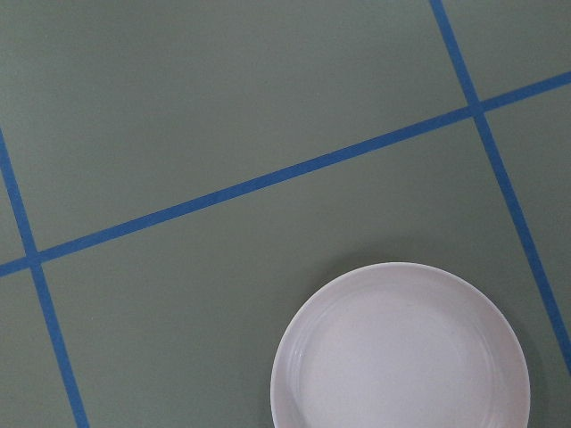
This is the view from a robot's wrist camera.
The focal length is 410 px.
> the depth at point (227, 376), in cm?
approx. 34.7 cm
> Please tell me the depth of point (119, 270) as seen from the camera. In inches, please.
approx. 13.9 in
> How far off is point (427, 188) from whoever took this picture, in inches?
approx. 13.9 in
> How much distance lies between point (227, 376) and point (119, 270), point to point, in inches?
approx. 5.0 in
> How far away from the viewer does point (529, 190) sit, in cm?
approx. 35.1 cm
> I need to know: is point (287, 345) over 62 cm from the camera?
no
